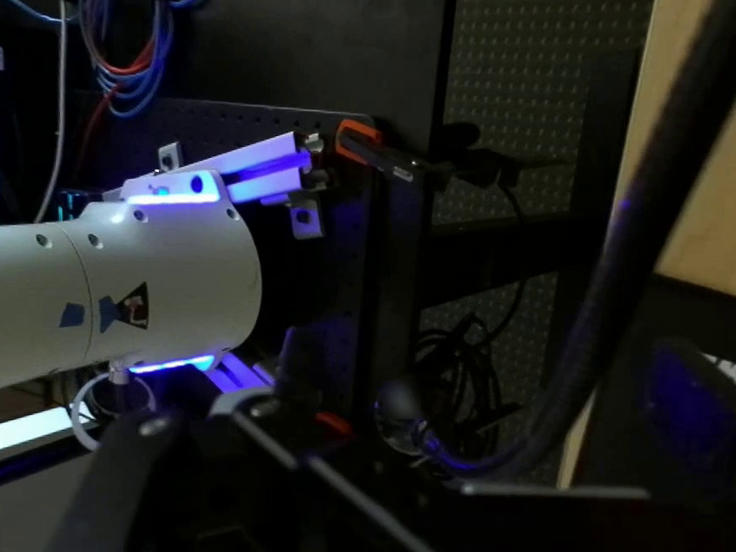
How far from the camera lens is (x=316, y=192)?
1.716 feet

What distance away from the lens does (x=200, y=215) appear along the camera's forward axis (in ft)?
1.67

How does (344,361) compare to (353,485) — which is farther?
(344,361)

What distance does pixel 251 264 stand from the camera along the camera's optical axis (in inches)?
20.53

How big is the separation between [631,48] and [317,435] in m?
1.20

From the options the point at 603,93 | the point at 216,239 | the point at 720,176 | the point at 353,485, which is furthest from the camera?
the point at 603,93

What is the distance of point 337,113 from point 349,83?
0.03 meters

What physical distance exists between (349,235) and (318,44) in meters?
0.16

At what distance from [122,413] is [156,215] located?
0.28 meters

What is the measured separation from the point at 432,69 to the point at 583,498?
406 millimetres

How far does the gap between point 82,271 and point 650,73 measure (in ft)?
1.24

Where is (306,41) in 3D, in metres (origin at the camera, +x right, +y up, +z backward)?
(-0.053, 0.201, -0.529)

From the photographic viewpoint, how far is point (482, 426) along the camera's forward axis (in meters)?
0.61

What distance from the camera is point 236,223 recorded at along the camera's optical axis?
523 mm

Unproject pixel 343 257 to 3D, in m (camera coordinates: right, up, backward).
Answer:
(-0.021, 0.016, -0.526)

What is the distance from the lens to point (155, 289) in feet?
1.51

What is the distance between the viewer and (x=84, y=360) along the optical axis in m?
0.44

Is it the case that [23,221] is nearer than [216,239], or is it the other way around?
[216,239]

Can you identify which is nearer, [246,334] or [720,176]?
[720,176]

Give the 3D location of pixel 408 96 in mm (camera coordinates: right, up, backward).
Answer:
(31, 138, -471)

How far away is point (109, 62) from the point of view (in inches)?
28.82

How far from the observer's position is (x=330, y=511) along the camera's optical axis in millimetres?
90

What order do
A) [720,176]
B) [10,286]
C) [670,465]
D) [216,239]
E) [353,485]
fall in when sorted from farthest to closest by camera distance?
[216,239] → [10,286] → [670,465] → [720,176] → [353,485]
